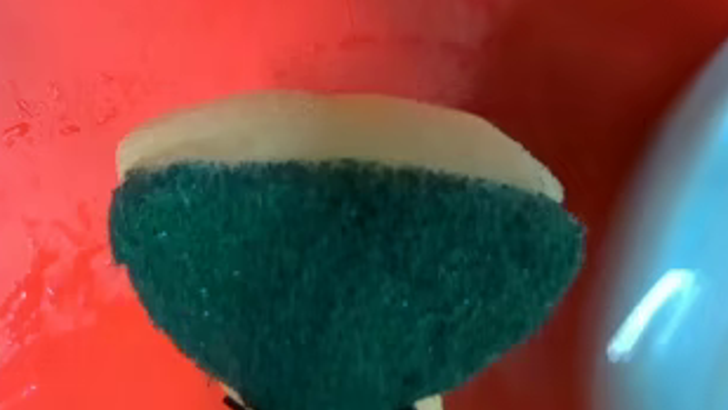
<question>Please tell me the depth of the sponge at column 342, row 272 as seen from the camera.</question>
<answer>Roughly 76 millimetres.</answer>
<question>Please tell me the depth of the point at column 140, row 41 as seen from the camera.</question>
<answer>Roughly 148 millimetres.</answer>
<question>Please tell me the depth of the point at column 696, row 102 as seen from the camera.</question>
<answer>Roughly 189 millimetres.</answer>
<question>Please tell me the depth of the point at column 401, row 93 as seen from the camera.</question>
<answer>Roughly 167 millimetres.</answer>
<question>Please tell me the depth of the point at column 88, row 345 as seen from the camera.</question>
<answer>Roughly 165 millimetres.</answer>
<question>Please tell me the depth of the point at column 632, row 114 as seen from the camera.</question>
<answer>Roughly 185 millimetres.</answer>
